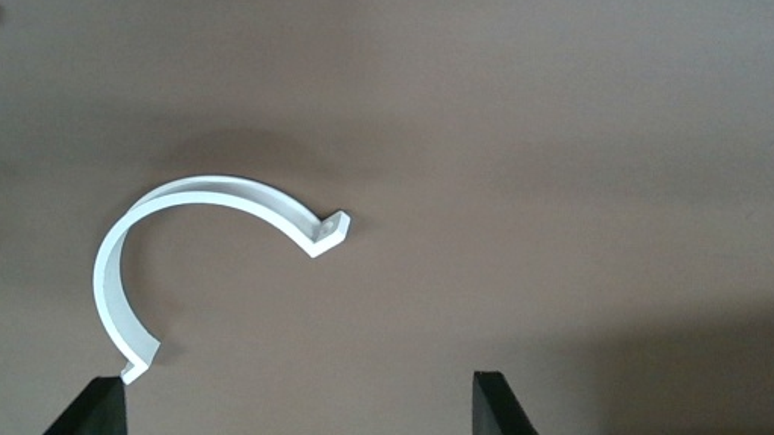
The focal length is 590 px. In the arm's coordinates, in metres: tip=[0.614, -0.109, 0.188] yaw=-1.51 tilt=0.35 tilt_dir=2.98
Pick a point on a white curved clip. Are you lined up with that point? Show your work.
White curved clip: pixel (315, 235)
Going straight down, the gripper lands at: (346, 130)
Offset right in the picture ≈ -0.019 m
Offset up in the picture ≈ -0.061 m
Picture right, in the arm's axes = (cos(yaw), sin(yaw)) = (cos(-1.51), sin(-1.51)) = (0.061, -0.998)
Picture up, in the arm's axes = (-sin(yaw), cos(yaw)) = (0.998, 0.061)
Move = offset right * picture right + offset up * picture up = -0.019 * (0.061, -0.998) + (-0.061) * (0.998, 0.061) = (-0.062, 0.015) m
Target = tip + move = (0.614, -0.109) + (-0.062, 0.015) = (0.552, -0.094) m
Length of the move = sqrt((-0.062)^2 + 0.015^2) = 0.064 m
Lined up (within 0.02 m)? 0.064 >= 0.02, so no
